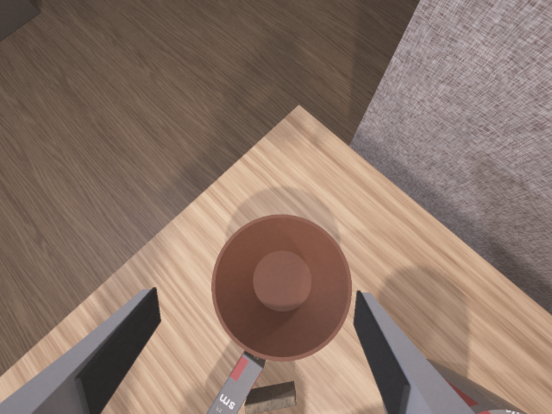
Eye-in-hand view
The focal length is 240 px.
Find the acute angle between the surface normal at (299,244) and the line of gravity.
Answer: 56 degrees
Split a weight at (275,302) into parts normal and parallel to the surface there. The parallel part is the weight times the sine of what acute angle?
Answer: 0 degrees
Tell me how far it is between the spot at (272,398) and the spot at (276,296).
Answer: 9.7 cm
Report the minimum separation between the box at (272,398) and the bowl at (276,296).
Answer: 4.4 cm
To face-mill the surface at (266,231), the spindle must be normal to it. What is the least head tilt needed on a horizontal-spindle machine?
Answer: 34 degrees
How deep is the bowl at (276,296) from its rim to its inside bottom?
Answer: 4.8 cm
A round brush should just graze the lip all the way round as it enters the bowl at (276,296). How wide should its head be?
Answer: 13.4 cm
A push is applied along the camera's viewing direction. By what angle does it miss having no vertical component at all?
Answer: 76 degrees
